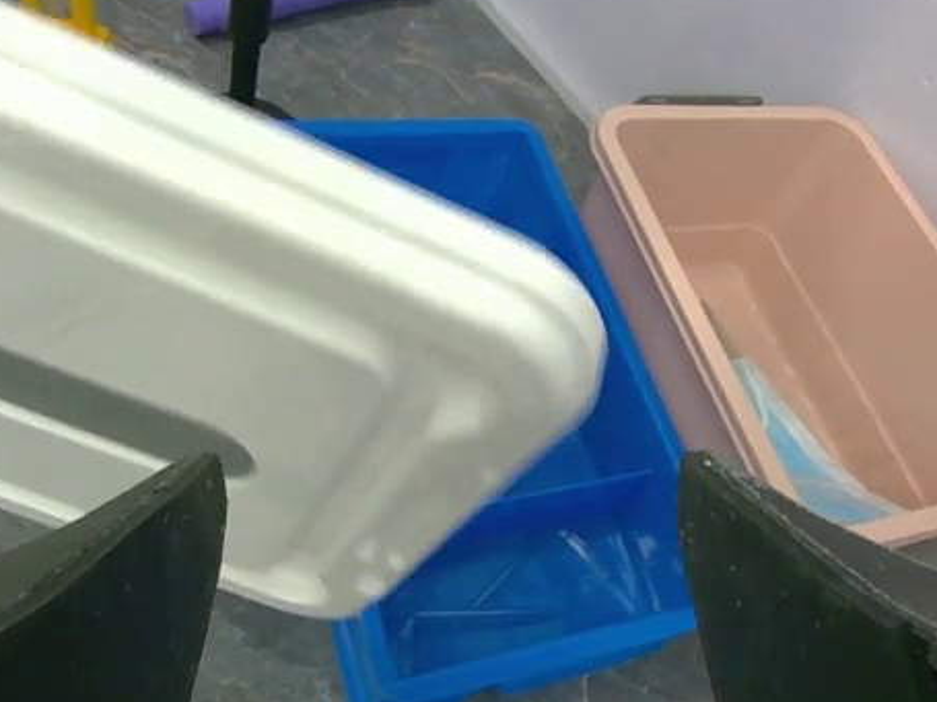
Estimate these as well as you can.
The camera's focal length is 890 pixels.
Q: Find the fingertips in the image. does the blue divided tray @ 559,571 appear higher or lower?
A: Lower.
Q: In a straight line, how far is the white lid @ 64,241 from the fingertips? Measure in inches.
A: 3.6 inches.
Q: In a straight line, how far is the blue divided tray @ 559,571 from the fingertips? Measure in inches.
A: 15.4 inches.
